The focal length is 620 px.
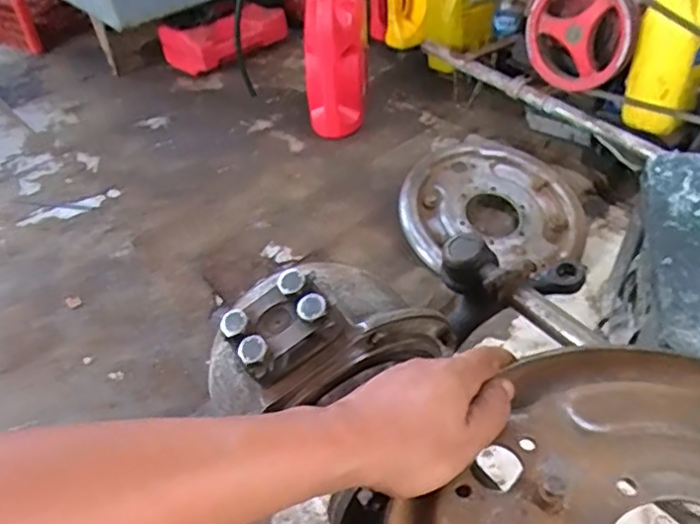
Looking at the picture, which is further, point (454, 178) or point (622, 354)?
point (454, 178)

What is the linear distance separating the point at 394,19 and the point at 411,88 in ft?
0.52

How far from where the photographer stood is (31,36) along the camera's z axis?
49.61 inches

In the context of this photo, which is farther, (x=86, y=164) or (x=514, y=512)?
(x=86, y=164)

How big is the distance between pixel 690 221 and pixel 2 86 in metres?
1.31

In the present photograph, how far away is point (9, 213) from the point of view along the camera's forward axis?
1051 mm

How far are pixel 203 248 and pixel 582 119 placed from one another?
2.160ft

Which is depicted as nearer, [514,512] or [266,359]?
[514,512]

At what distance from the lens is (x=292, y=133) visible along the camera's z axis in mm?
1243

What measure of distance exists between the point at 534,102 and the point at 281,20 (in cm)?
60.2

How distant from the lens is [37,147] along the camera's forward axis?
1.20 meters

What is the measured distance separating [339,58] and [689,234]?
63.0 centimetres

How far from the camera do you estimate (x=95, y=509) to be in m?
0.23

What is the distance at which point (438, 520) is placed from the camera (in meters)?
0.32

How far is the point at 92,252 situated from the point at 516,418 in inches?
32.66

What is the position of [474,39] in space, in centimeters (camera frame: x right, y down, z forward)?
(25.7, -46.2, 132.0)

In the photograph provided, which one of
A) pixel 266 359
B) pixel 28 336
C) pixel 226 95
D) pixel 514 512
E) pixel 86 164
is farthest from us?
pixel 226 95

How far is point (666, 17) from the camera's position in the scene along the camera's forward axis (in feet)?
2.98

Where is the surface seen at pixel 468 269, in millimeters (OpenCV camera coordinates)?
(97, 7, 510)

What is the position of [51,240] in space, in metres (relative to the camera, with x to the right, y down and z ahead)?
(-0.502, -0.036, 1.025)

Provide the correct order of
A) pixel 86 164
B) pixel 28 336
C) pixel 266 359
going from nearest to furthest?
1. pixel 266 359
2. pixel 28 336
3. pixel 86 164

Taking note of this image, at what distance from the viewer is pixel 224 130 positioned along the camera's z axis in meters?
1.25

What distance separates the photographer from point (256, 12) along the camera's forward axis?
52.33 inches
